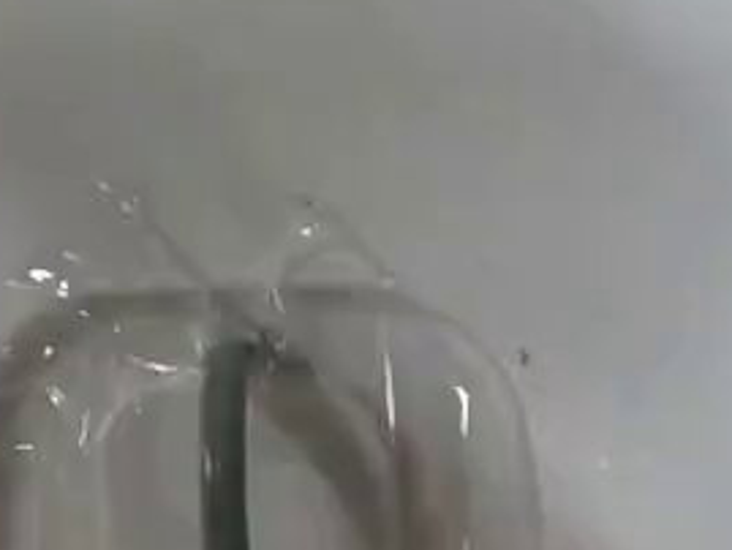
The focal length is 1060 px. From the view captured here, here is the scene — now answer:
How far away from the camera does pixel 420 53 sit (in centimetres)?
16.8

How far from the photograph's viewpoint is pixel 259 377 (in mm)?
173

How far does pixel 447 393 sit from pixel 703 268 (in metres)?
0.044

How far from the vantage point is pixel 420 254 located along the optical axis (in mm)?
171

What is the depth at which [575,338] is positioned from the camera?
0.170 metres

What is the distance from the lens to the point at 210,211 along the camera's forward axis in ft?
0.565

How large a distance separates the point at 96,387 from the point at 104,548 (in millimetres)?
28

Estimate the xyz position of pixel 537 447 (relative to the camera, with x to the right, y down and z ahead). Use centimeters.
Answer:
(2.8, 2.8, 17.2)

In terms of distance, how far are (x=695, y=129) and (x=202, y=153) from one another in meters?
0.077

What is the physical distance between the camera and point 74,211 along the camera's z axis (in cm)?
17.4

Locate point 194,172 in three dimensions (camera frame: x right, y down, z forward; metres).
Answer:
(-0.028, -0.016, 0.172)

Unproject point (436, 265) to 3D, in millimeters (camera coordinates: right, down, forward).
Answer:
(11, -1, 171)

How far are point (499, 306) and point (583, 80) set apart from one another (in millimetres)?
37

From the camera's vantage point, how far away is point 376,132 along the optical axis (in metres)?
0.169

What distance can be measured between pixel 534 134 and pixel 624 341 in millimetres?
36

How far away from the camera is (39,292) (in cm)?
17.6

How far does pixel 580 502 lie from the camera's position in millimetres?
172
